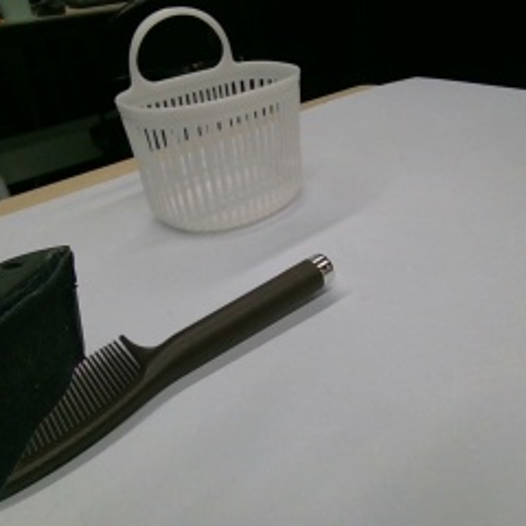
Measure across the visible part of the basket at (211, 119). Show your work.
Actual size ≈ 12.2 cm
Edge pixels: (124, 120), (299, 116)
Size in pixels = √((299 − 124)² + (120 − 116)²) = 175 px
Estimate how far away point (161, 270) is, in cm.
30.6
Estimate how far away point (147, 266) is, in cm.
31.2
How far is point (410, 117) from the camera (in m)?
0.546
